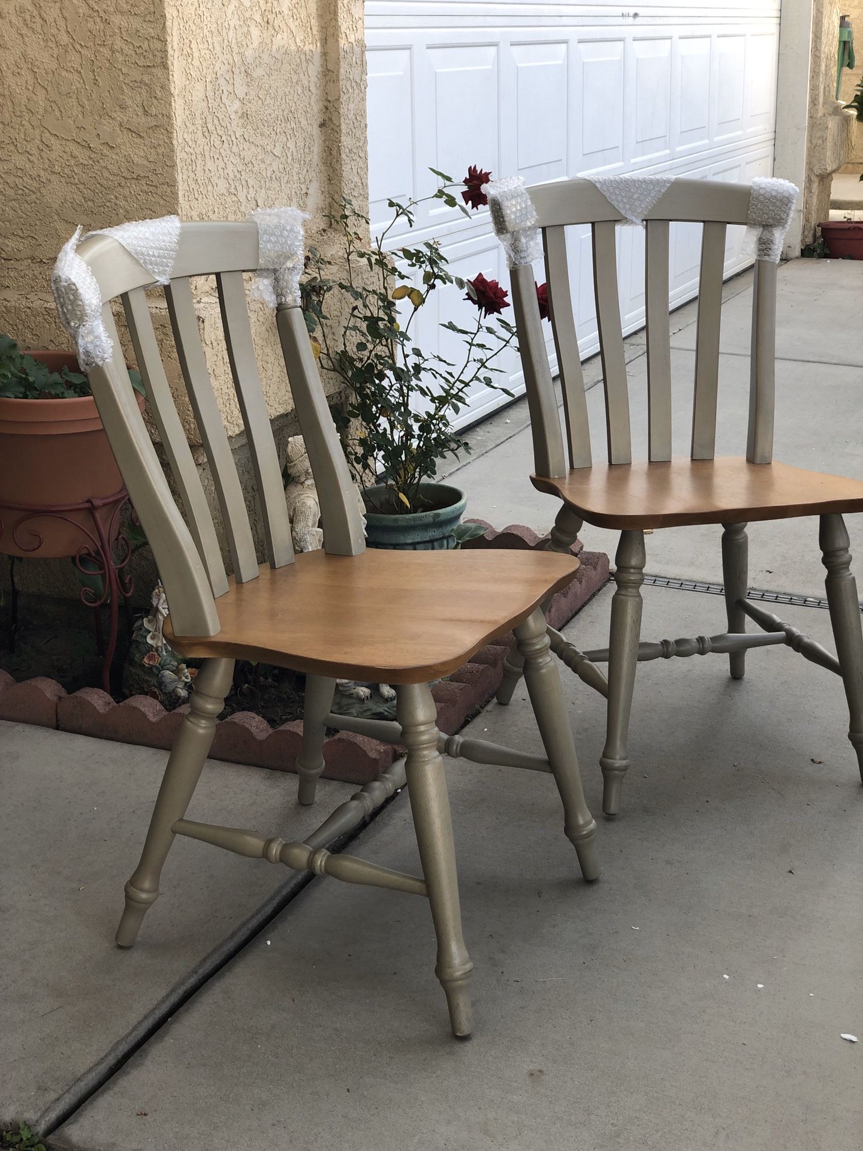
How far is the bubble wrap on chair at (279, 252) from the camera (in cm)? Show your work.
Endpoints: (278, 207), (282, 305)
Real size ≈ 14.5 cm
Apparent size = sqrt((282 - 278)^2 + (305 - 207)^2) = 98 px
Focal length ≈ 1220 px
Distance = focal length * real size / apparent size = 1220 * 14.5 / 98 = 180.5 cm
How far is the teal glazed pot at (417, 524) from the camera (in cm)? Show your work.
Endpoints: (365, 507), (466, 507)
Real size ≈ 22.2 cm
Apparent size = 466 - 365 = 101 px
Distance = focal length * real size / apparent size = 1220 * 22.2 / 101 = 268.2 cm
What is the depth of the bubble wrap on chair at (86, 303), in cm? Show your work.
Endpoints: (179, 219), (77, 359)
Real size ≈ 21.0 cm
Apparent size = sqrt((179 - 77)^2 + (359 - 219)^2) = 173 px
Distance = focal length * real size / apparent size = 1220 * 21.0 / 173 = 148.1 cm
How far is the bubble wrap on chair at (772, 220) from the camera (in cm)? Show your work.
Endpoints: (777, 178), (759, 259)
Real size ≈ 14.4 cm
Apparent size = sqrt((777 - 759)^2 + (259 - 178)^2) = 83 px
Distance = focal length * real size / apparent size = 1220 * 14.4 / 83 = 211.7 cm
